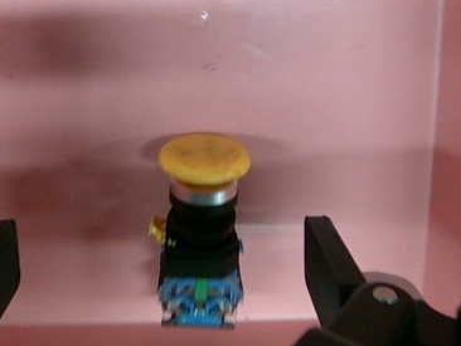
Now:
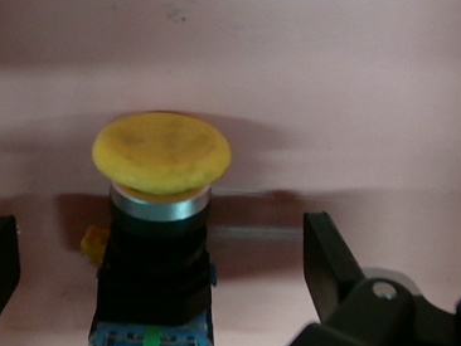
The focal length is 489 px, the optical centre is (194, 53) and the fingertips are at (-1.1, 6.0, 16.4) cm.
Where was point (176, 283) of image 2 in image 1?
[216, 249]
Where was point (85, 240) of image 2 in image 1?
[151, 224]
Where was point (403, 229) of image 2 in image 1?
[374, 214]
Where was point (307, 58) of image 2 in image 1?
[298, 83]
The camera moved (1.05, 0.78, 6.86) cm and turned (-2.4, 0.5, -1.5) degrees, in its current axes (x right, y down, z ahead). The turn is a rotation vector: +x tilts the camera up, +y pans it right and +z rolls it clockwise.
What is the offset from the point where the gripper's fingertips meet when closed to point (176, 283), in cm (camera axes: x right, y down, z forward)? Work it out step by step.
Match in image 1: (216, 249)
Lens distortion: small
Without the rotation = (216, 249) rotated by (2.4, -0.5, 1.5) degrees = (207, 226)
Disparity in y = 226 − 283 = -57 px
Pixels from centre = 226 − 53 = 173 px
Depth = (focal length × move down − pixels from centre × move ahead) / disparity = (489 × 0.78 − 173 × 6.86) / (-57) = (381.42 − 1186.78) / (-57) = -805.36 / (-57) = 14.1 cm
Right of the camera = (x − centre x) × depth / focal length = (176 − 194) × 14.1 / 489 = -0.5 cm
Down from the camera = (y − centre y) × depth / focal length = (283 − 53) × 14.1 / 489 = 6.6 cm
Offset = (right, down, depth) − fingertips = (-0.5, 6.6, 14.1) − (-1.1, 6.0, 16.4) = (0.6, 0.6, -2.3) cm
Between the fingers? yes
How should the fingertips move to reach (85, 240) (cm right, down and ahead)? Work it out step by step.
Match in image 1: (151, 224)
Lens distortion: small
Without the rotation = (151, 224) rotated by (2.4, -0.5, 1.5) degrees = (143, 200)
Disparity in x = 143 − 85 = 58 px
Pixels from centre = 143 − 194 = -51 px
Depth = (focal length × move right − pixels from centre × move ahead) / disparity = (489 × 1.05 − (-51) × 6.86) / 58 = (513.45 − (-349.86)) / 58 = 863.31 / 58 = 14.9 cm
Right of the camera = (x − centre x) × depth / focal length = (85 − 194) × 14.9 / 489 = -3.3 cm
Down from the camera = (y − centre y) × depth / focal length = (240 − 53) × 14.9 / 489 = 5.7 cm
Offset = (right, down, depth) − fingertips = (-3.3, 5.7, 14.9) − (-1.1, 6.0, 16.4) = (-2.2, -0.3, -1.5) cm
Between the fingers? maybe
